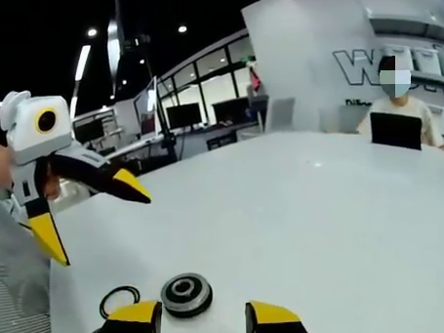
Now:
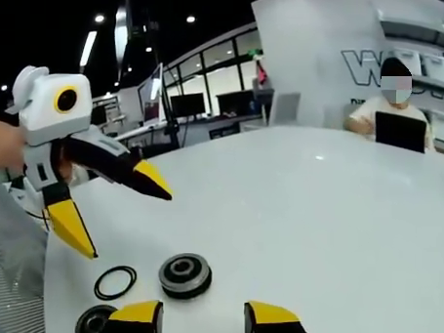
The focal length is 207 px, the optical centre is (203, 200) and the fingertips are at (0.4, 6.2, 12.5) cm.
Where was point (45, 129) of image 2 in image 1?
[29, 149]
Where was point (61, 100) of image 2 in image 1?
[42, 121]
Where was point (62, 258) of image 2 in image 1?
[67, 277]
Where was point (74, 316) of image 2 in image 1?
out of view
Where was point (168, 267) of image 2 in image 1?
[169, 287]
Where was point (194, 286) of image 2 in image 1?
[196, 305]
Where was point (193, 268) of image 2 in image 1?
[194, 287]
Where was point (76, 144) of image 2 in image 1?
[61, 159]
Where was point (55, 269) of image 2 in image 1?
[60, 287]
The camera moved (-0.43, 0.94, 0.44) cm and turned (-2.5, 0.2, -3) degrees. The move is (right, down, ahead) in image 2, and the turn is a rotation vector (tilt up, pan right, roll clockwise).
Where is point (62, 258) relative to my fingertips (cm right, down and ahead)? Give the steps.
Same point in image 1: (67, 277)
Lens distortion: too large to triangulate
Estimated depth ~ 22.4 cm
Right of the camera ~ -18.9 cm
Down from the camera ~ 7.8 cm
Offset = (right, down, depth) - fingertips = (-18.9, 7.8, 22.4) - (0.4, 6.2, 12.5) = (-19.3, 1.6, 9.9) cm
Between the fingers? no
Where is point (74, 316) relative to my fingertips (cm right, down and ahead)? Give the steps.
Same point in image 1: out of view, so can't triangulate
Estimated depth ~ 13.8 cm
Right of the camera ~ -11.6 cm
Down from the camera ~ 10.5 cm
Offset = (right, down, depth) - fingertips = (-11.6, 10.5, 13.8) - (0.4, 6.2, 12.5) = (-12.0, 4.3, 1.3) cm
Between the fingers? no
